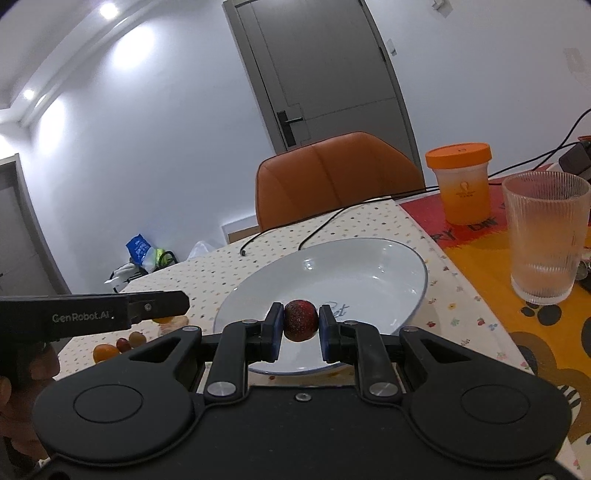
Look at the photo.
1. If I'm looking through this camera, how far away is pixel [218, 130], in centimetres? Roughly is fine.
around 165 centimetres
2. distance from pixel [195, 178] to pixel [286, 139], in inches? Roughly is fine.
around 27 inches
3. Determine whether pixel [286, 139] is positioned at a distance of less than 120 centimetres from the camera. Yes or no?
no
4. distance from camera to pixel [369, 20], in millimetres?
around 1323 millimetres
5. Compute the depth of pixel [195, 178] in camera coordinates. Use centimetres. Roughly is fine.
around 177 centimetres
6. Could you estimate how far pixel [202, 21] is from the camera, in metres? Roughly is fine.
around 1.34 metres
